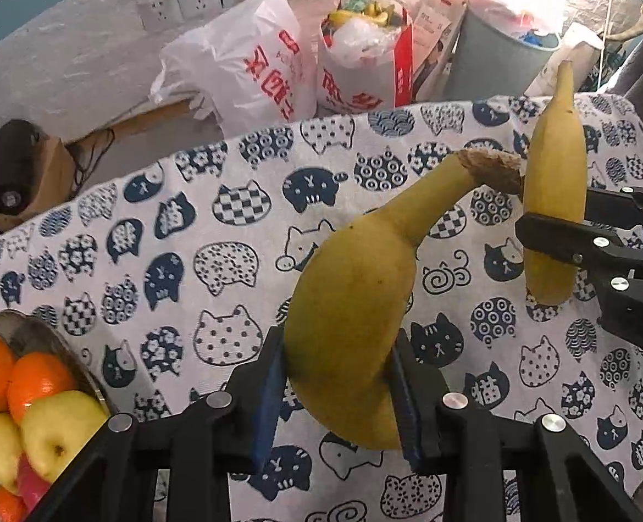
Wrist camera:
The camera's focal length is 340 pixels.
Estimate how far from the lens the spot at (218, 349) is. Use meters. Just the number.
0.193

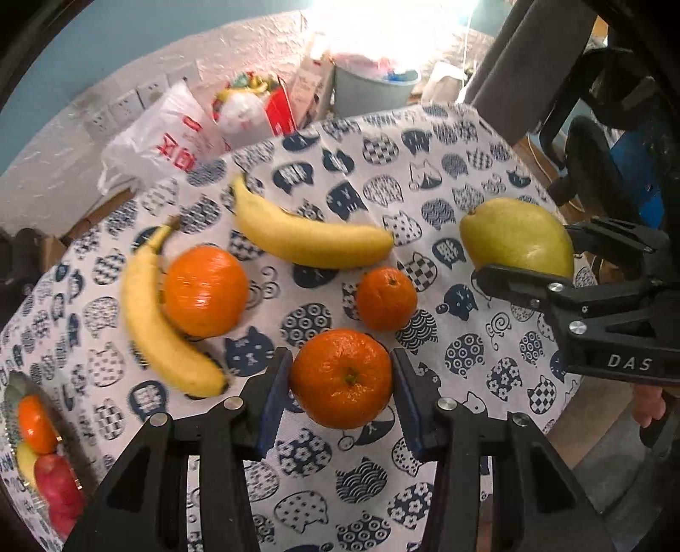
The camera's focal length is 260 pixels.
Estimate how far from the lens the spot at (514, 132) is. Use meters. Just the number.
0.306

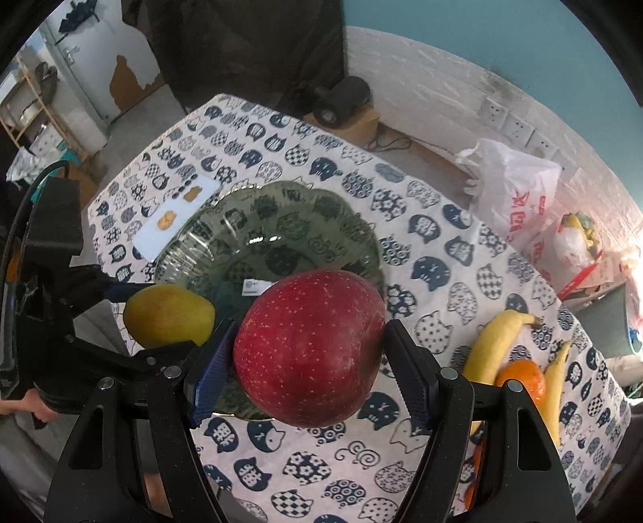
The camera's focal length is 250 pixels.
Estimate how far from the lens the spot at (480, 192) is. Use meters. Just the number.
0.545

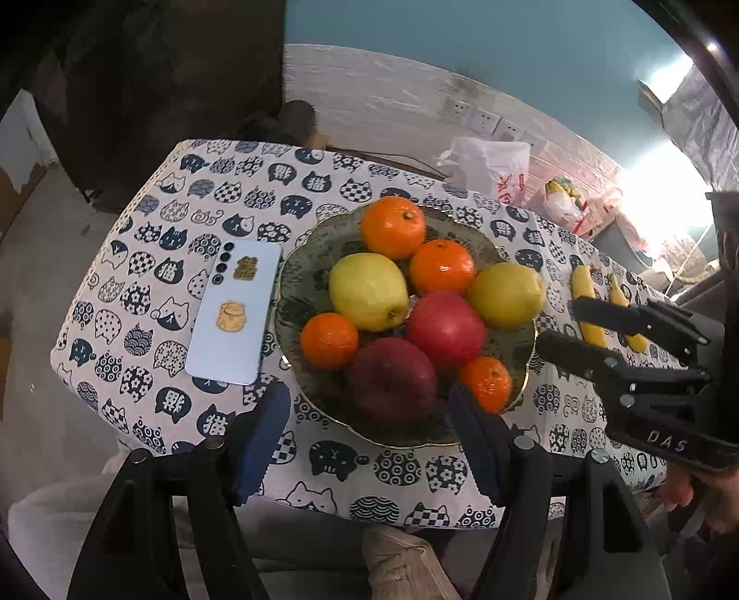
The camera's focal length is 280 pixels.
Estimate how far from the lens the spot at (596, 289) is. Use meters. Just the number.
0.351

